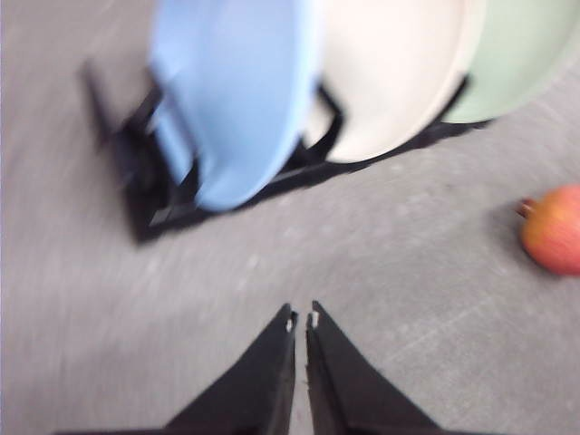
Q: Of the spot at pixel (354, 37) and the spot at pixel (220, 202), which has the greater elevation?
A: The spot at pixel (354, 37) is higher.
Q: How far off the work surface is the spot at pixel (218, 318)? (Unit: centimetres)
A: Its height is 0.0 cm.
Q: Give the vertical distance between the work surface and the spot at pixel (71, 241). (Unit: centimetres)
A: Its height is 0.0 cm.
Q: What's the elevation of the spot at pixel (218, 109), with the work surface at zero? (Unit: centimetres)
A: It's 6.2 cm up.
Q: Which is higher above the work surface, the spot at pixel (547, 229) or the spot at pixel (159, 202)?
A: It's the spot at pixel (547, 229).
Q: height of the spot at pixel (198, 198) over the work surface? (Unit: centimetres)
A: Its height is 2.8 cm.
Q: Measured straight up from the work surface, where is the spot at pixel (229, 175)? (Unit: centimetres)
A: It's 4.4 cm up.
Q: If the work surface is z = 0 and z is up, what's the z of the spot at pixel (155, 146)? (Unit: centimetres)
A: It's 3.1 cm up.
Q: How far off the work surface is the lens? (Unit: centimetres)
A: It's 30.3 cm up.
